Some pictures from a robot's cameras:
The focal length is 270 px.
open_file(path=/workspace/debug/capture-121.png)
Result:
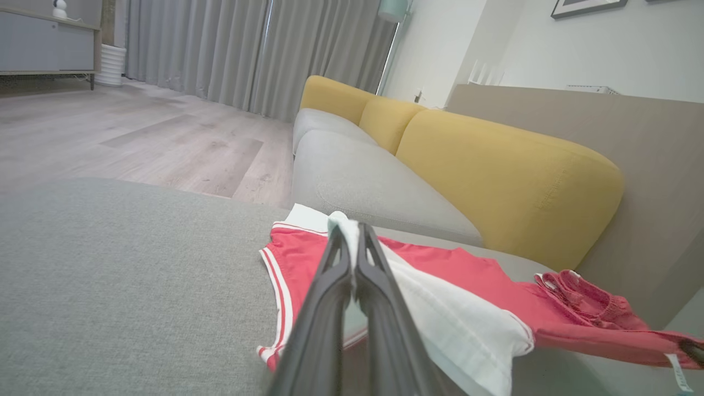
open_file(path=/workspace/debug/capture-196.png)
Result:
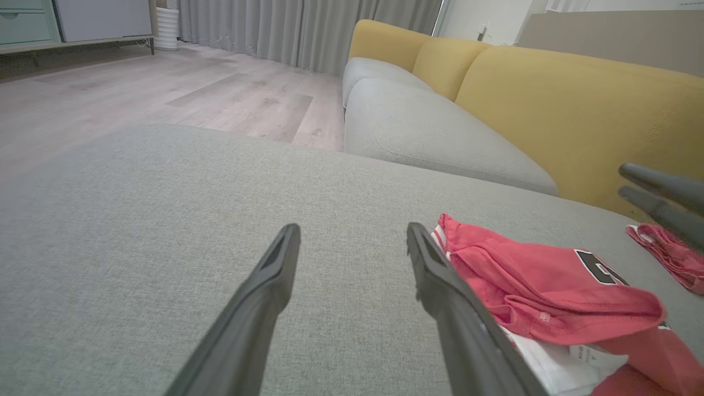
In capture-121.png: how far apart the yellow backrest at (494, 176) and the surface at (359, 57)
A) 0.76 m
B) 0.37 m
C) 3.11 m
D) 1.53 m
C)
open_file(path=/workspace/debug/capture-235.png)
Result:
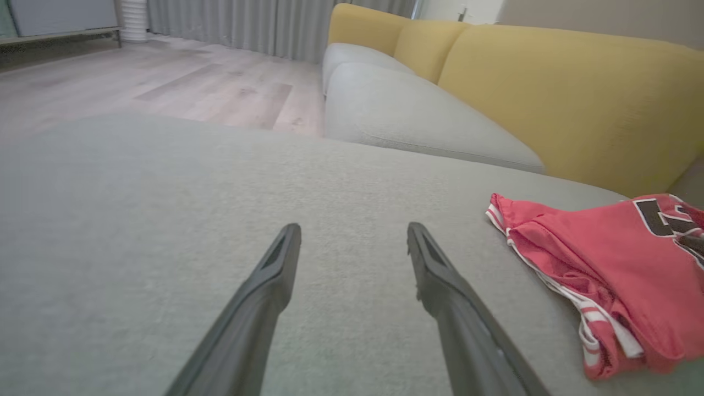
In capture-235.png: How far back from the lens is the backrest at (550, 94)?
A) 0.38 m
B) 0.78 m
B)
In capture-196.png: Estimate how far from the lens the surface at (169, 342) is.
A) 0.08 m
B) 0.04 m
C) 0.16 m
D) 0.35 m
C)
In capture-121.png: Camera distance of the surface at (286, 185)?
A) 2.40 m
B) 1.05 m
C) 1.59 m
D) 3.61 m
C)
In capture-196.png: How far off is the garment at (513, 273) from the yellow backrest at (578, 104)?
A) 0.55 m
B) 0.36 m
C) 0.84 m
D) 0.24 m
C)
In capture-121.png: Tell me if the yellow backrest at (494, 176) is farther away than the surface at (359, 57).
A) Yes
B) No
B)
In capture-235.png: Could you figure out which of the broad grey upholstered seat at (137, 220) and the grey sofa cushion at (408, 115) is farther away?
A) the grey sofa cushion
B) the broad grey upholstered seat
A)
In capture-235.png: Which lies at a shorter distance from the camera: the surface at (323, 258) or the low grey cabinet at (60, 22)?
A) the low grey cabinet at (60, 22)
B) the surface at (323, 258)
B)
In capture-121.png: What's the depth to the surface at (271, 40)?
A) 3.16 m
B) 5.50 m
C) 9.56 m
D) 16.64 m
A)
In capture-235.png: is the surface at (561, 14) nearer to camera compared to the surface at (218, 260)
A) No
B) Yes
A)
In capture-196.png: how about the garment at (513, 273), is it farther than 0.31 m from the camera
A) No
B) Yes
A)
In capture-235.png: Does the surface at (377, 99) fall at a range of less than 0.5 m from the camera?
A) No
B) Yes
A)
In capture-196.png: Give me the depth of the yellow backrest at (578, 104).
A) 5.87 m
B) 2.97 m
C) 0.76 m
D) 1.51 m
C)
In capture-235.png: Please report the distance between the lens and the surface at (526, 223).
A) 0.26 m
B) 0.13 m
A)
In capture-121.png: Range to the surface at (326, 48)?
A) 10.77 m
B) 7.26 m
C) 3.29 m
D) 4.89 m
C)
